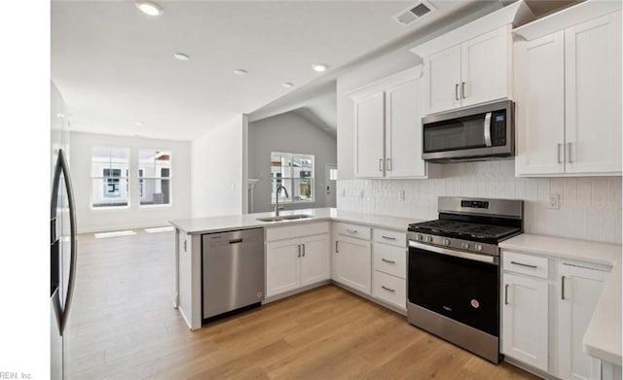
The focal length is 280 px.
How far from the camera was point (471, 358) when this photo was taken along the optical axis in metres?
2.05

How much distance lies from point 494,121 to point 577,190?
2.49ft

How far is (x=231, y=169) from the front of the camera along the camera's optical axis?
6.14 m

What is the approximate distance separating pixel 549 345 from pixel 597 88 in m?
1.63

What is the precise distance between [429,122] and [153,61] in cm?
301

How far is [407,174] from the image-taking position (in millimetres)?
2889

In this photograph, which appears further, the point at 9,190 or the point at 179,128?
the point at 179,128

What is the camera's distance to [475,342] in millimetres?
2061

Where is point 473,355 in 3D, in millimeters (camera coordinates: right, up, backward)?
(1199, -1224, -2076)

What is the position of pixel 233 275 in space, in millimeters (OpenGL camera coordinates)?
(-744, -814, -2666)

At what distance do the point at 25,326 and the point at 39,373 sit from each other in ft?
0.53

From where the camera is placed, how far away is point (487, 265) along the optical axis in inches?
77.9

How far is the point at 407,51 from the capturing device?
3203mm

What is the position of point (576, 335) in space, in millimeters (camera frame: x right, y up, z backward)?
(1570, -864, -1661)

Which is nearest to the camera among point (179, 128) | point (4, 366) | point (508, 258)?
point (4, 366)

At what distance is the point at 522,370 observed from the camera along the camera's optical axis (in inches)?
74.9

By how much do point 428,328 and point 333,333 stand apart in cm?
80

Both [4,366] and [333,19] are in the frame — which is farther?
[333,19]

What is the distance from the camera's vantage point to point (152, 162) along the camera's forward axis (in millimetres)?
8312

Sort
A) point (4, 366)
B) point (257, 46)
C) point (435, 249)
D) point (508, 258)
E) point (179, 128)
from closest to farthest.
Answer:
point (4, 366), point (508, 258), point (435, 249), point (257, 46), point (179, 128)

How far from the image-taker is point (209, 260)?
2.51m

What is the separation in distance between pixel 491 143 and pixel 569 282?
1.03 m

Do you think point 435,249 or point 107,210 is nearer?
point 435,249
